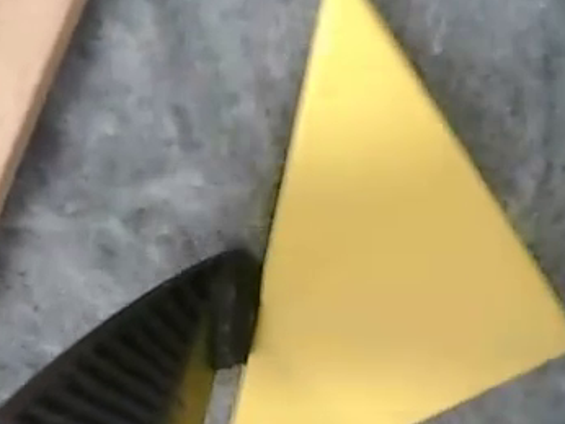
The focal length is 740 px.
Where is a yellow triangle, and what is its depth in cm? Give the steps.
Location: (407, 304)
Edges: (271, 233), (552, 292)
Size in pixels = √((552 - 271)² + (292 - 233)²) = 287 px
Real size ≈ 4.2 cm
Distance = focal length · real size / size in pixels = 740 · 4.2 / 287 = 10.8 cm
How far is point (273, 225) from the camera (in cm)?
10.6
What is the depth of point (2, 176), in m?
0.098
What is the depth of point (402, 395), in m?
0.115
